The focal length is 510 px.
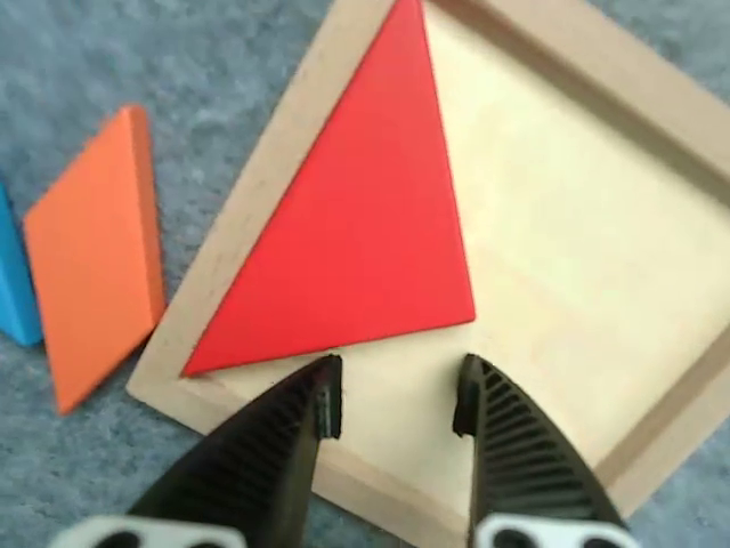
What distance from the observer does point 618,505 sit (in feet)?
0.41

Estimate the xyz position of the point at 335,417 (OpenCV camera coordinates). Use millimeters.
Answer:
(-9, 31, 111)

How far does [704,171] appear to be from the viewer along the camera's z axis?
0.10m

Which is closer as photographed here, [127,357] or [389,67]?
[389,67]

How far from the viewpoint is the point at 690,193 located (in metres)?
0.10

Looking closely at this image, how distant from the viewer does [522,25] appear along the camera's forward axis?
0.300 feet

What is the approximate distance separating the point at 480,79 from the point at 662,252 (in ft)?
0.17

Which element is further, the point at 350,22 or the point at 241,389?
the point at 241,389

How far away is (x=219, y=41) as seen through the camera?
10.0 centimetres

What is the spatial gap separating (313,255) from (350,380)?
0.113 ft

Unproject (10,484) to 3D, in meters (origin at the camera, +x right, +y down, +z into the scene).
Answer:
(-0.096, 0.055, 0.135)

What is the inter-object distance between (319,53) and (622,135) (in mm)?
60

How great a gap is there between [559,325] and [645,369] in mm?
23

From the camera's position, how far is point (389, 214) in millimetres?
101

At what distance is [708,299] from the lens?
112mm

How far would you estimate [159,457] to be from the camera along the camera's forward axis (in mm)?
130

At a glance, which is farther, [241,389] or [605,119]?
[241,389]
